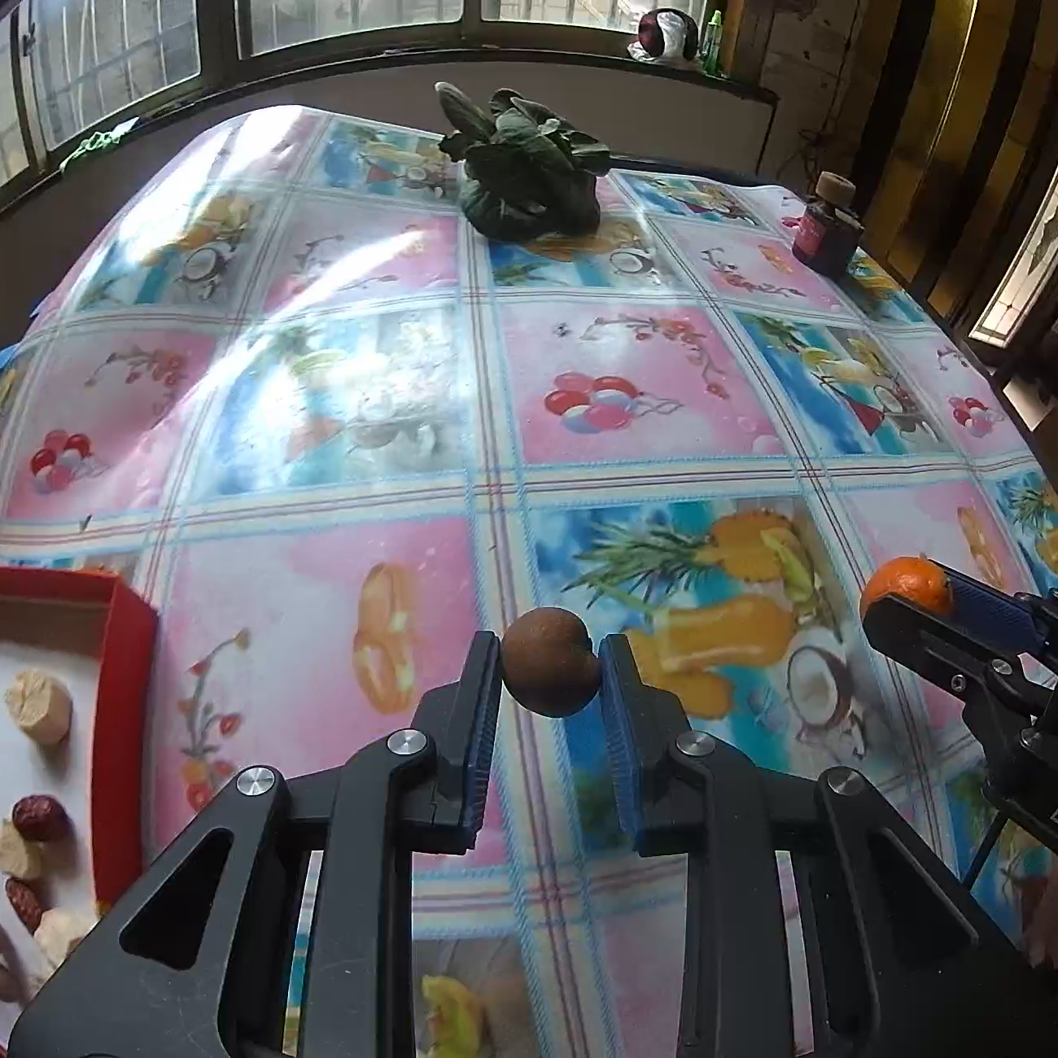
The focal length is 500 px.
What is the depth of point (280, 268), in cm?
26.8
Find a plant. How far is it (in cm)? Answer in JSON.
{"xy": [533, 167], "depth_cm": 29.6}
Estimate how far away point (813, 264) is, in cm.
35.6
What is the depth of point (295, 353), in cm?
23.5
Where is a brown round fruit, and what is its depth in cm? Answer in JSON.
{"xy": [546, 652], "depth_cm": 11.0}
